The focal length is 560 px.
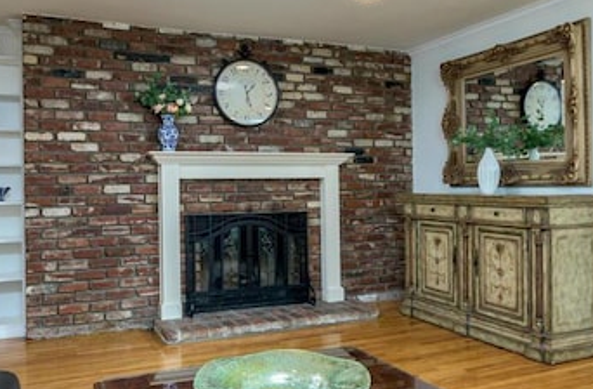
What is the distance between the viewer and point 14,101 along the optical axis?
439 cm

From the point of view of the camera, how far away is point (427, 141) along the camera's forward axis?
17.6 ft

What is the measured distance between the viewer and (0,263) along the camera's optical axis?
4.27 meters

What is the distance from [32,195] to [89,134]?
0.62 meters

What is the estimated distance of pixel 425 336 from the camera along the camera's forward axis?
417cm

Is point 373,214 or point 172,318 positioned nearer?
point 172,318

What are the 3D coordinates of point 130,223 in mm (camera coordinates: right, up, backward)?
(-1318, -229, -4407)

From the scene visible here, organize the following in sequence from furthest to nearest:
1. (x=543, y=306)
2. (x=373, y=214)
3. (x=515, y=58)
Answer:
(x=373, y=214)
(x=515, y=58)
(x=543, y=306)

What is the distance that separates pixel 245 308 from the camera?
15.3 feet

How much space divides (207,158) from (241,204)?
1.64ft

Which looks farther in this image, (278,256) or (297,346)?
(278,256)

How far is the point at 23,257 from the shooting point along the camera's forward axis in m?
4.19

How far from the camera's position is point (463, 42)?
488 cm

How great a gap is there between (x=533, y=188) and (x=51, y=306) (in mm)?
3700

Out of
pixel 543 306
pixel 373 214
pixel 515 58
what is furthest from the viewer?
pixel 373 214

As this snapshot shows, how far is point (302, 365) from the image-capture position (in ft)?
5.92

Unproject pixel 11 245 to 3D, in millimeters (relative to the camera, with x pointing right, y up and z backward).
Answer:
(-2225, -400, -4281)

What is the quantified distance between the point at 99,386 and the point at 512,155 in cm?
351

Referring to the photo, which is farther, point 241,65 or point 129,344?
point 241,65

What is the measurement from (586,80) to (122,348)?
3.63 metres

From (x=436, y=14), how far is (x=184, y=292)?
2926 millimetres

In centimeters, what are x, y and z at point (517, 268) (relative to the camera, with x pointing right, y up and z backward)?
(145, -49, -376)

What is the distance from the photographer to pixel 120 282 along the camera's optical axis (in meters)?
4.35
